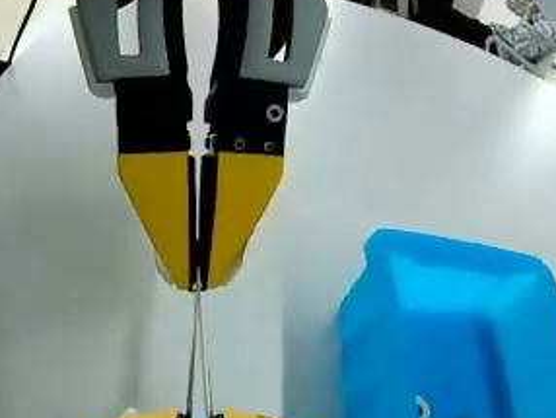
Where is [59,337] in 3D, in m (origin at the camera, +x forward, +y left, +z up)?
(0.151, 0.092, -0.055)

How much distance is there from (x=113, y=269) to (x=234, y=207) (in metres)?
0.092

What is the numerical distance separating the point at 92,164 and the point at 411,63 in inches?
16.22

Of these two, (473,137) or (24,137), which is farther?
(473,137)

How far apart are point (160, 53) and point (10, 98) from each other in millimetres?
218

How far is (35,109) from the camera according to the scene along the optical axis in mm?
247

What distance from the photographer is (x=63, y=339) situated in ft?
0.494

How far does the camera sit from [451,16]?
1.929 m

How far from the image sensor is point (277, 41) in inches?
4.77

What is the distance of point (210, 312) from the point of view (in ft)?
0.596

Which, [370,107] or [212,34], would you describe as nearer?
[370,107]

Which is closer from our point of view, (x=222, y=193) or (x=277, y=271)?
(x=222, y=193)

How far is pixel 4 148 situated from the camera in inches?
8.44

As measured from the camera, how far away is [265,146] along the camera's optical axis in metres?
0.121

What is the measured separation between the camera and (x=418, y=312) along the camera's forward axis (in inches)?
8.09

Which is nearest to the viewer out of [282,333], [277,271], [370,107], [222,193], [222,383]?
[222,193]

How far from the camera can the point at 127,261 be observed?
0.613 feet

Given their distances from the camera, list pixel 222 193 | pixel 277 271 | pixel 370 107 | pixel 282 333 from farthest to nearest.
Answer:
pixel 370 107
pixel 277 271
pixel 282 333
pixel 222 193

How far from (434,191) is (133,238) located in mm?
219

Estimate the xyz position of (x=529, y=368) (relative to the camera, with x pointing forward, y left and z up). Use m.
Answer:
(0.181, -0.141, -0.082)

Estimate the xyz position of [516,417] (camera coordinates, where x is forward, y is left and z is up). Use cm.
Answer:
(17.6, -13.5, -10.8)

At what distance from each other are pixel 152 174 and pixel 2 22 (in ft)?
8.067

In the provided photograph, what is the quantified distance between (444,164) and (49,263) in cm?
30.4
